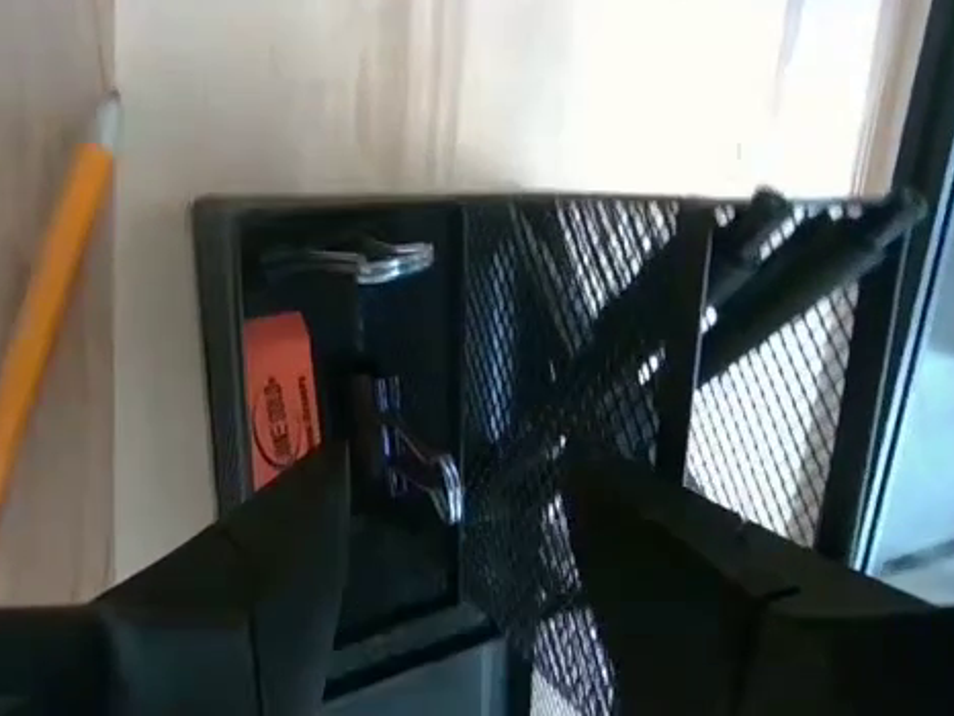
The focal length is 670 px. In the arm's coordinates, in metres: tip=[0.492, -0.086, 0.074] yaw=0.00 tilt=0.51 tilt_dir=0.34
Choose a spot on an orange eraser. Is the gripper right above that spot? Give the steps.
Orange eraser: at (273, 397)
Spot straight below the gripper: (318, 374)
Offset right in the image ≈ -0.012 m
Offset up in the image ≈ -0.004 m
Image right, in the arm's axes = (cos(yaw), sin(yaw)) = (cos(0.00), sin(0.00)) = (1.000, 0.000)
Image up, in the arm's axes = (-sin(yaw), cos(yaw)) = (0.000, 1.000)
Move = offset right × image right + offset up × image up = -0.012 × (1.000, 0.000) + (-0.004) × (0.000, 1.000) = (-0.012, -0.004) m
Target = tip + move = (0.492, -0.086) + (-0.012, -0.004) = (0.480, -0.090) m
Length of the move = √((-0.012)² + (-0.004)²) = 0.013 m
Lined up (within 0.02 m)? 0.013 < 0.02, so yes
